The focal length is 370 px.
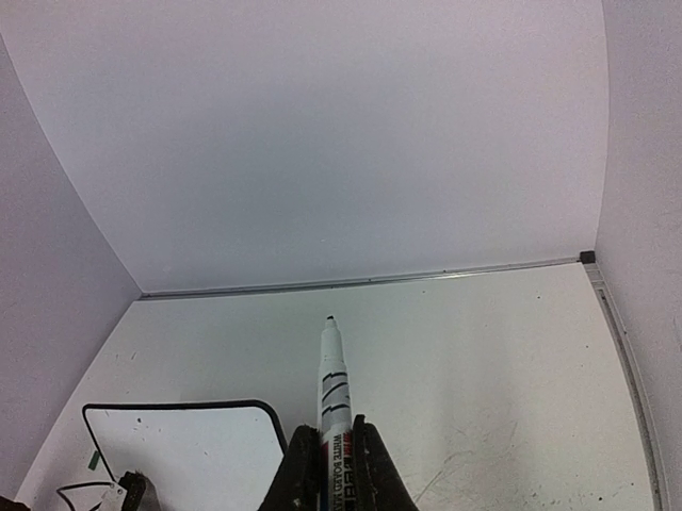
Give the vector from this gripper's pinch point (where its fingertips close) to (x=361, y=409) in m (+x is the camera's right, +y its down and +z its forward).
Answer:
(0.039, 0.171, 0.407)

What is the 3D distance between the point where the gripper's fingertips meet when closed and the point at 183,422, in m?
0.303

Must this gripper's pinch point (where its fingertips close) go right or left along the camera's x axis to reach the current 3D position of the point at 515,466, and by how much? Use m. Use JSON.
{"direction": "right", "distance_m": 0.221}

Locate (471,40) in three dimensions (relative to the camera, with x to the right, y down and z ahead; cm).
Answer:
(19.1, -29.6, 42.3)

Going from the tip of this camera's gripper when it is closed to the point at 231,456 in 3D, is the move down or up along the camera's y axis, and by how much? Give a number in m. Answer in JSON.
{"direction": "down", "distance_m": 0.150}

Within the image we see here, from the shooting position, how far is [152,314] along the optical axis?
0.857 metres

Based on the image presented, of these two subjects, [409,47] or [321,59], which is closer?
[409,47]

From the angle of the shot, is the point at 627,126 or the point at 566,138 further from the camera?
the point at 566,138

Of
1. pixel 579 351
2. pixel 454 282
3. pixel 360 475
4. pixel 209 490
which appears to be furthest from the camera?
pixel 454 282

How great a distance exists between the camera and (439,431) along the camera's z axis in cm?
43.6

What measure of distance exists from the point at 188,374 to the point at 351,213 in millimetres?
441

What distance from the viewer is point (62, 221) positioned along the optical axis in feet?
2.467

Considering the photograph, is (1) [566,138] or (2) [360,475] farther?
(1) [566,138]

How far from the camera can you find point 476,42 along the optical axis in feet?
1.383

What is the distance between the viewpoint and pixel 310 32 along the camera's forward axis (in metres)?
0.466

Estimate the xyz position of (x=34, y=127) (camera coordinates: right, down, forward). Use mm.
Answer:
(-739, -319, 663)

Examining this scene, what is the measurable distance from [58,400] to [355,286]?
76.2cm

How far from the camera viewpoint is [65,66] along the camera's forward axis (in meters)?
0.562

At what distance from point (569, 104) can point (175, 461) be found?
0.700 m

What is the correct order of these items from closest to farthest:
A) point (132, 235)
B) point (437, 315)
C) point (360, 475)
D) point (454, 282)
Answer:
point (360, 475)
point (437, 315)
point (454, 282)
point (132, 235)

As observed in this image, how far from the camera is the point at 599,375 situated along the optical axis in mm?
405

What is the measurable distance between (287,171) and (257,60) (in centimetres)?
20.2

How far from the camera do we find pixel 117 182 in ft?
2.431

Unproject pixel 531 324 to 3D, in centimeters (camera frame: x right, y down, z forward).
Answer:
(31.4, 10.8, 51.9)

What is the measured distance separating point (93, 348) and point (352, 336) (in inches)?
27.39

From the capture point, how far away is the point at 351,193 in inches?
24.87

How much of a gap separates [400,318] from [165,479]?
0.442m
